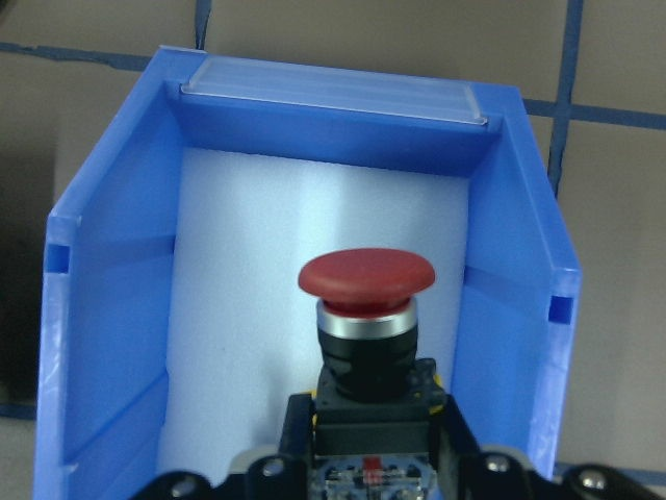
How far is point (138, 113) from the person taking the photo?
8.96 inches

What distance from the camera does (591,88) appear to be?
31.0cm

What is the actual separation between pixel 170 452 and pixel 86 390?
11.6 cm

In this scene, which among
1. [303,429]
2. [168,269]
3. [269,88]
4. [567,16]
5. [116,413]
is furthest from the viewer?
[567,16]

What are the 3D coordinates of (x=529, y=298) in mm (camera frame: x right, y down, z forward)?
(81, 20, 202)

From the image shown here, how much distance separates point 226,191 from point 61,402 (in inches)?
5.71

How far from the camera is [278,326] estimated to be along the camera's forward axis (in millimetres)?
293

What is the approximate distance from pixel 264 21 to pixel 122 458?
0.873ft

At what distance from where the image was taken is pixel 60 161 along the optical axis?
31.6 centimetres

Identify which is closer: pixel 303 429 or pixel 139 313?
pixel 303 429

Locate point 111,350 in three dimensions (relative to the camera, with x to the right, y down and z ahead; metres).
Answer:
(-0.101, 0.046, 0.219)

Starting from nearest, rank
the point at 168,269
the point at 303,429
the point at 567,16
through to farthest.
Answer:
the point at 303,429
the point at 168,269
the point at 567,16

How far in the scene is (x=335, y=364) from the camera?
0.14 metres

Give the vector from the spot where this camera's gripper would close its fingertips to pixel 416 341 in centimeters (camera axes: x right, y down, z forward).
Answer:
(1.3, -3.0, -1.3)

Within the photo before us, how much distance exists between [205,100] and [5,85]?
0.17 metres

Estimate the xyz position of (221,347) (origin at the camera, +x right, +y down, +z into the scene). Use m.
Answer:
(-0.069, 0.059, 0.293)

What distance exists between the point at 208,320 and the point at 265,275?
0.144 ft

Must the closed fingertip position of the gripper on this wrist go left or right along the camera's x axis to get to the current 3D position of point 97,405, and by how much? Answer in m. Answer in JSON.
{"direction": "left", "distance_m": 0.115}

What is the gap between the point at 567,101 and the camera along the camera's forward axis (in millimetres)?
311

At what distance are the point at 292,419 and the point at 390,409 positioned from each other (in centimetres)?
2.8

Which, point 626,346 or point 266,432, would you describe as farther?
point 626,346

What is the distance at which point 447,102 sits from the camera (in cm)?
25.5

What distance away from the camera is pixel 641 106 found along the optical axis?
311mm

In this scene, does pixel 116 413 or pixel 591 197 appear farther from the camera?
pixel 591 197

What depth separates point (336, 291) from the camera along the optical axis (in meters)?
0.14

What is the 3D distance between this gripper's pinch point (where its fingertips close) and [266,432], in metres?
0.16

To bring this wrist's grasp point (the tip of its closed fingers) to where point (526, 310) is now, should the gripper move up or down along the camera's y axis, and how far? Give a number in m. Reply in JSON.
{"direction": "up", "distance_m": 0.032}
